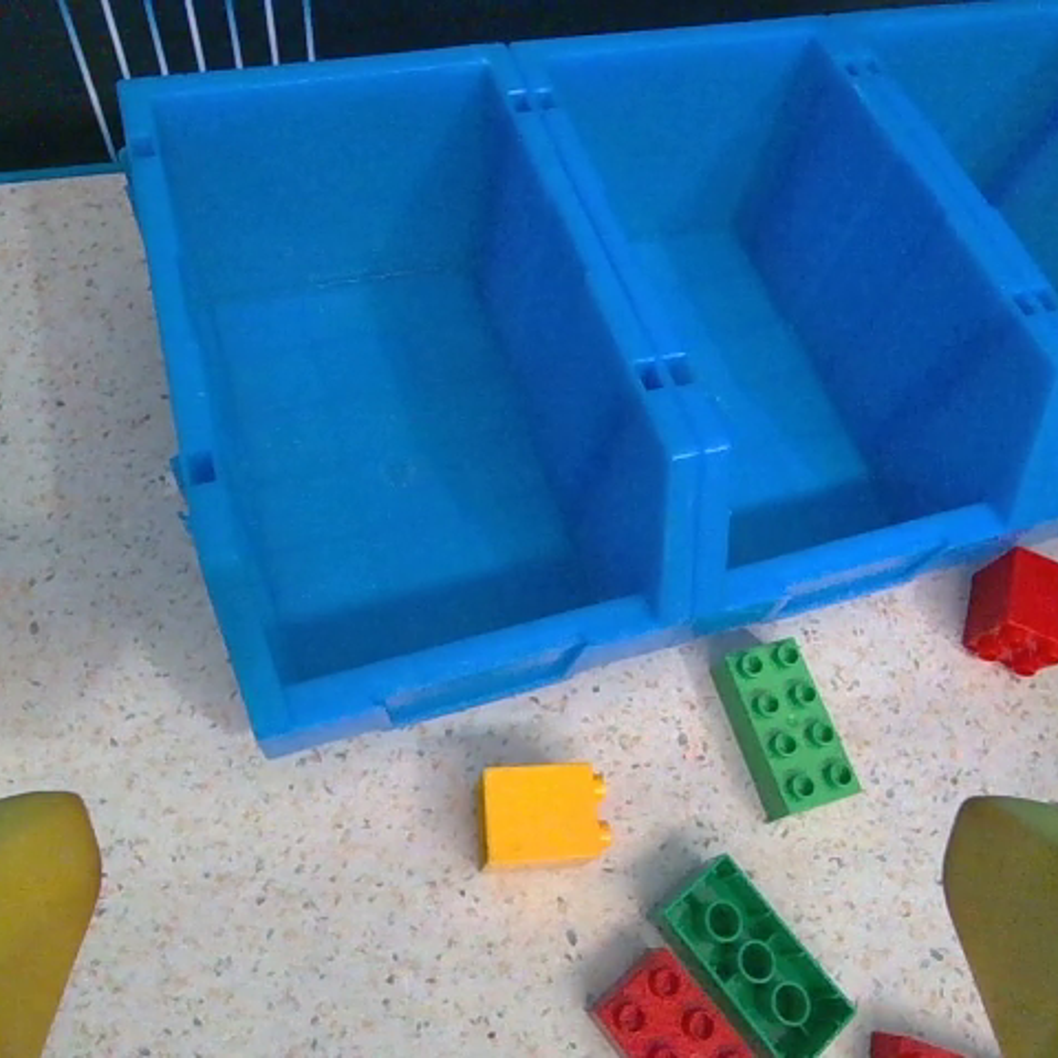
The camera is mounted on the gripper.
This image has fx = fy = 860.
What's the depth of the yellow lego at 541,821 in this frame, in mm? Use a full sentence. Seen from the camera, the yellow lego at 541,821 lies at a depth of 291 mm.
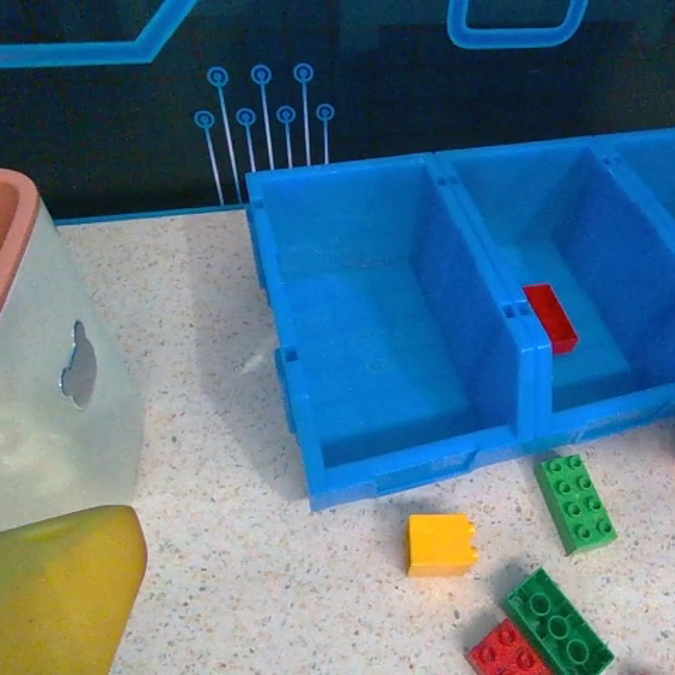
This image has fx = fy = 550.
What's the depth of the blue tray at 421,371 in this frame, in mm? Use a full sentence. Seen from the camera, the blue tray at 421,371 lies at a depth of 452 mm.
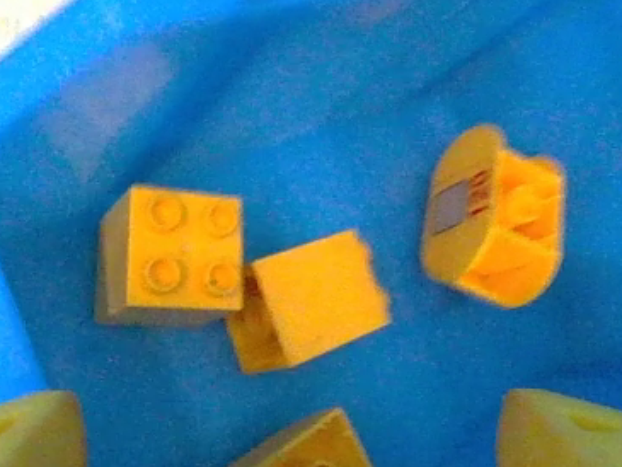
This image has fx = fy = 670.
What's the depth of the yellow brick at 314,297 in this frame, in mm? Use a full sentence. Seen from the camera, the yellow brick at 314,297 lies at a depth of 199 mm.
